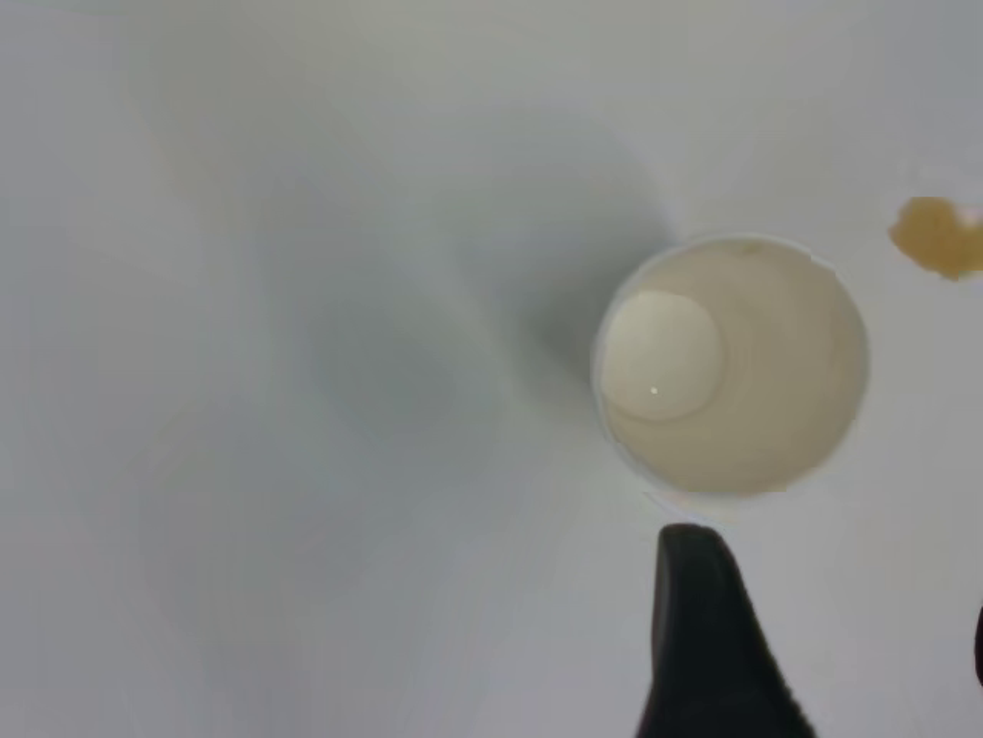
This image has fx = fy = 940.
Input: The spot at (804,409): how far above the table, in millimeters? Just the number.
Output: 83
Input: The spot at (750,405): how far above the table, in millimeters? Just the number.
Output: 44
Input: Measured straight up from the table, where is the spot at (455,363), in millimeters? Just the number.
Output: 0
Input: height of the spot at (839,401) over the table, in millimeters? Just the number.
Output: 101
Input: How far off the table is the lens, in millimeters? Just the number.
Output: 428
